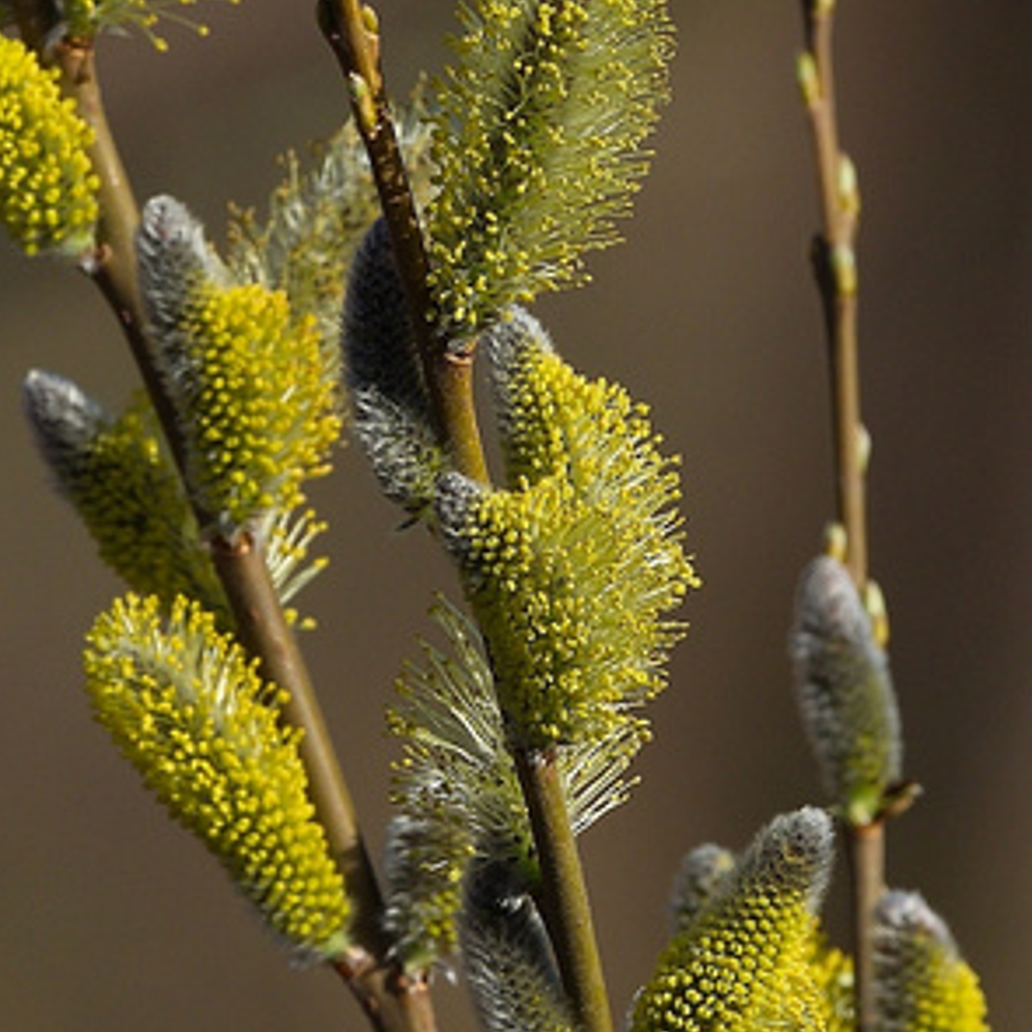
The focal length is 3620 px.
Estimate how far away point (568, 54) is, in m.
0.30
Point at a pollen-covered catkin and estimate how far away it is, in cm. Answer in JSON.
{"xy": [543, 117], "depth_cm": 29.8}
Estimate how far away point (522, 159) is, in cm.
29.9
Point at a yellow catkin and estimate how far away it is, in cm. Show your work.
Location: (218, 760)
Opposite edges: (117, 603), (341, 946)
Size in the image = √((341 - 117)² + (946 - 603)²) = 410 px
Physical size ≈ 3.6 cm
Distance from the camera = focal length · physical size / size in the image = 3620 · 3.6 / 410 = 31.8 cm
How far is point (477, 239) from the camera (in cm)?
30.0
